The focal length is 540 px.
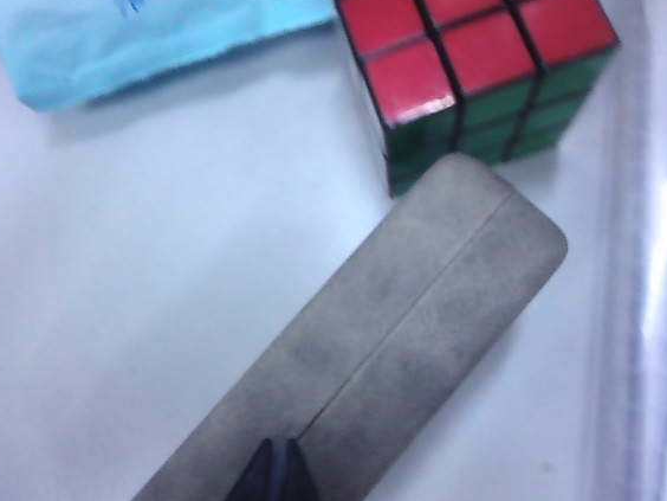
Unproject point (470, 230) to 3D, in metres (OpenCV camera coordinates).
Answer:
(0.026, -0.004, 0.101)

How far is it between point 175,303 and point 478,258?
0.115 metres

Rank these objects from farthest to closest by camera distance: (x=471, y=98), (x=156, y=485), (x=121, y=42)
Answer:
1. (x=121, y=42)
2. (x=471, y=98)
3. (x=156, y=485)

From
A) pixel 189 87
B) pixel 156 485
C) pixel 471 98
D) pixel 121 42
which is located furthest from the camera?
pixel 189 87

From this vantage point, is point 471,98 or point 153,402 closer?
point 471,98

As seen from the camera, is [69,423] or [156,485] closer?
[156,485]

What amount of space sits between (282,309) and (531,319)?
0.254 ft

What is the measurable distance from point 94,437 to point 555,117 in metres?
0.172

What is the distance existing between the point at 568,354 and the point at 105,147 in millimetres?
172

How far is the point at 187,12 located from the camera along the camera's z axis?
0.557 feet

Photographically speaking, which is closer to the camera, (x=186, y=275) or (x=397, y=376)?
(x=397, y=376)

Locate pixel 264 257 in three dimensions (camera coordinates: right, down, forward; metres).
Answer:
(-0.023, 0.002, 0.180)

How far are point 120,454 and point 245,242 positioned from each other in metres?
0.078

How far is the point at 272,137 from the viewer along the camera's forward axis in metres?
0.188

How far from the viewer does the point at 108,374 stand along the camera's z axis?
18.0cm

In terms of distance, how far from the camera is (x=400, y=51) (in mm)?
125

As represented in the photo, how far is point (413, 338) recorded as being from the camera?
9.8cm

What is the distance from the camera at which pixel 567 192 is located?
0.170m

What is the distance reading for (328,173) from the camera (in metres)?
0.183

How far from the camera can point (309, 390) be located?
96 mm

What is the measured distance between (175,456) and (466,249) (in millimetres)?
64

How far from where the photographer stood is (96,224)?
0.629 ft

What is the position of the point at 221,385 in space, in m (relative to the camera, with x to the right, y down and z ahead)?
(-0.036, 0.043, 0.173)
